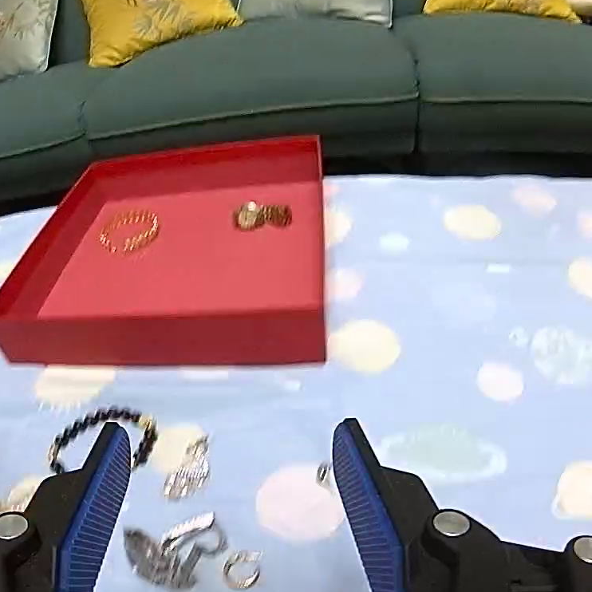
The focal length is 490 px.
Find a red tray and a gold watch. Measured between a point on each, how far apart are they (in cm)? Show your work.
Red tray: at (165, 339), depth ≈ 30.0 cm
Gold watch: at (262, 215), depth ≈ 42.7 cm
Gap in the image plane ≈ 12.0 cm
Depth gap = 42.7 − 30.0 = 12.7 cm
Straight-line distance = √(gap in the image plane² + depth gap²) = √(12.0² + 12.7²) = 17.5 cm
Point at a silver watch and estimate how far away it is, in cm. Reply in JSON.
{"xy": [173, 550], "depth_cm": 22.4}
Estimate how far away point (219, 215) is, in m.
0.454
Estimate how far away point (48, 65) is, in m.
1.251
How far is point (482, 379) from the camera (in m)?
0.263
